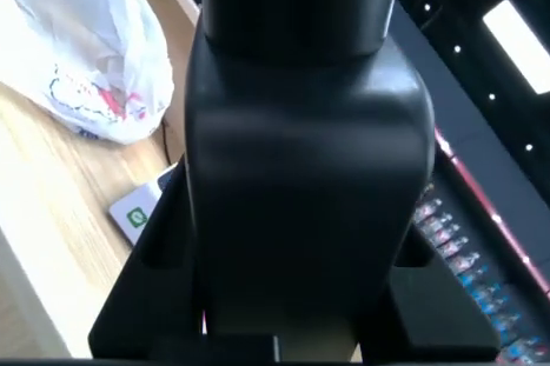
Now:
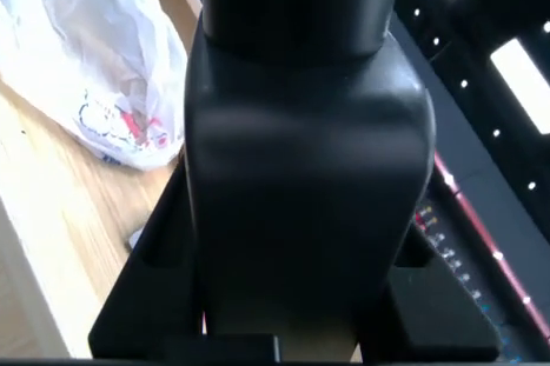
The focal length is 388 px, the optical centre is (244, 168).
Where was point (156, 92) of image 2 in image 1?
[133, 67]
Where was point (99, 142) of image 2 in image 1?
[73, 117]
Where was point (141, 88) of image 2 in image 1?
[119, 65]
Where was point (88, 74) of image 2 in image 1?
[62, 53]
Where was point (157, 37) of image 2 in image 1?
[128, 9]
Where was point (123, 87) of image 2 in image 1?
[99, 65]
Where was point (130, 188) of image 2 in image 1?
[110, 162]
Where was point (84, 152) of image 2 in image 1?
[58, 127]
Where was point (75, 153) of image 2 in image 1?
[50, 129]
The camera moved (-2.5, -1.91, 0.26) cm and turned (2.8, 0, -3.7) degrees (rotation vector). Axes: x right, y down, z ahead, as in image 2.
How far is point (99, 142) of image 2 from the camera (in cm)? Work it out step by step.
Same point in image 1: (73, 117)
Lens distortion: small
Corrected for the turn = (73, 117) rotated by (-2.8, 0, 3.7) degrees = (77, 125)
Disparity in x = 77 − 99 = -22 px
Pixels from centre = 77 − 244 = -167 px
Depth = (focal length × move right − pixels from centre × move ahead) ÷ disparity = (388 × (-2.5) − (-167) × 0.26) ÷ (-22) = (-970 − (-43.42)) ÷ (-22) = -926.58 ÷ (-22) = 42.1 cm
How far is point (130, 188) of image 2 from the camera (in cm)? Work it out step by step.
Same point in image 1: (110, 162)
Lens distortion: small
Corrected for the turn = (110, 162) rotated by (-2.8, 0, 3.7) degrees = (110, 172)
Disparity in x = 110 − 130 = -20 px
Pixels from centre = 110 − 244 = -134 px
Depth = (focal length × move right − pixels from centre × move ahead) ÷ disparity = (388 × (-2.5) − (-134) × 0.26) ÷ (-20) = (-970 − (-34.84)) ÷ (-20) = -935.16 ÷ (-20) = 46.8 cm
